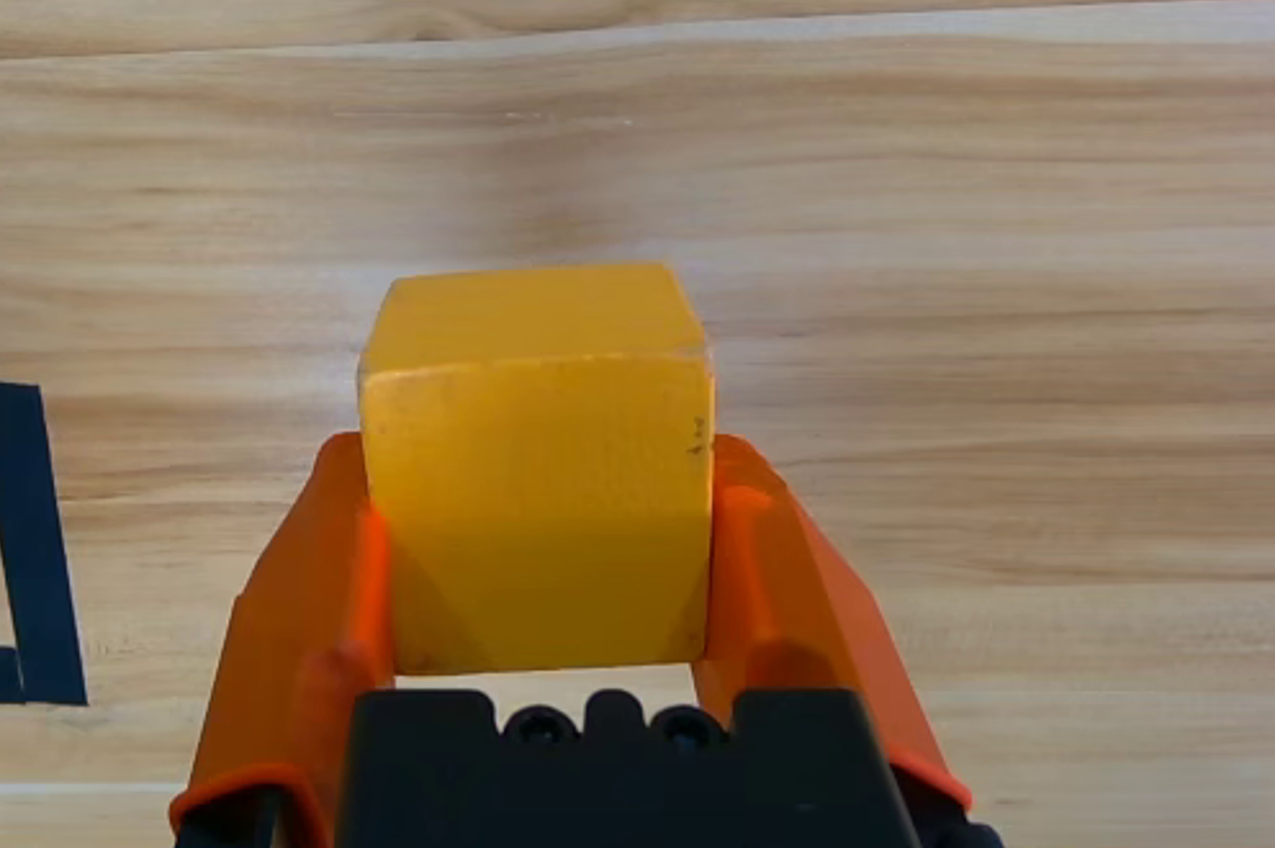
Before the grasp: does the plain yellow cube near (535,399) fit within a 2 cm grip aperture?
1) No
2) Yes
1
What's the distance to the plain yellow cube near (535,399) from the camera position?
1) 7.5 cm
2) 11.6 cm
2
